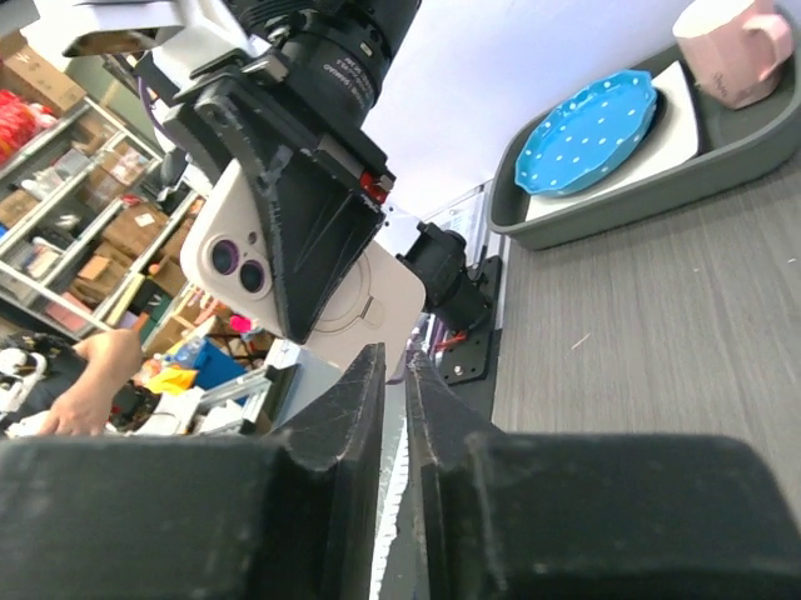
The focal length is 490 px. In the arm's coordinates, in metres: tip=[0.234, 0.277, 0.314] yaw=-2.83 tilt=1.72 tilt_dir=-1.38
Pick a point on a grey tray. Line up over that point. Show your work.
Grey tray: pixel (746, 143)
Going straight down, the gripper lands: below the picture
Gap right in the picture ≈ 0.209 m
Gap up in the picture ≈ 0.318 m
Picture right, in the arm's axes = (cos(yaw), sin(yaw)) = (cos(-2.83), sin(-2.83)) = (-0.952, -0.307)
Picture up, in the arm's axes = (-sin(yaw), cos(yaw)) = (0.307, -0.952)
Move = gap right × picture right + gap up × picture up = 0.209 × (-0.952, -0.307) + 0.318 × (0.307, -0.952) = (-0.101, -0.367) m
New position = tip + move = (0.234, 0.277) + (-0.101, -0.367) = (0.133, -0.090) m
Distance to move = √((-0.101)² + (-0.367)²) = 0.381 m
Lined up before moving (within 0.02 m)? 0.381 ≥ 0.02, so no
